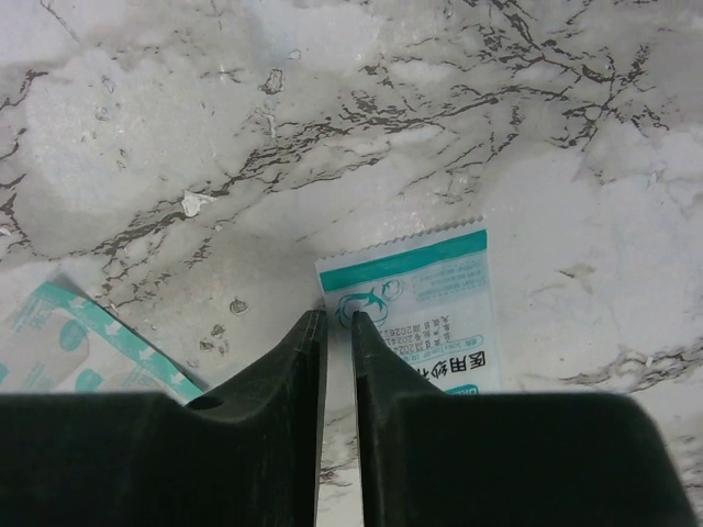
> For the white gauze packet, what's the left/right correction for the gripper, in cm? No need to be exact. Return JSON. Use signs: + is right.
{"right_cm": 3}
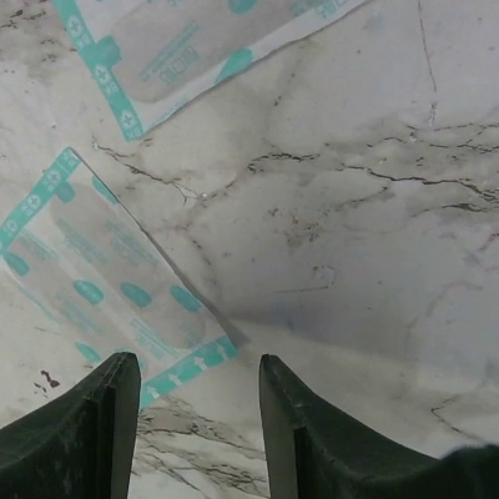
> For the dotted gauze packet seen at [71, 248], what's the left/right correction for the gripper, in cm? No need to be exact. Return JSON. Count right as positive.
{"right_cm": -5}
